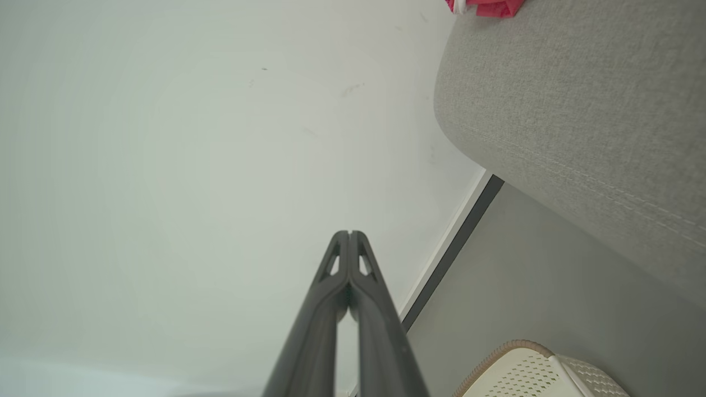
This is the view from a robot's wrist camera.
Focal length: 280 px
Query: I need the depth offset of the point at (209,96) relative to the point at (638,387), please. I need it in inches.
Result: 6.8
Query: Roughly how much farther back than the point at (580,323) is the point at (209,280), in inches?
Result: 10.8
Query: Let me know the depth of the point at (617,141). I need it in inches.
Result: 6.2
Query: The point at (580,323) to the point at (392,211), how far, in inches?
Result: 15.2
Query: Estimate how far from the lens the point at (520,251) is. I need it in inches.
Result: 22.2
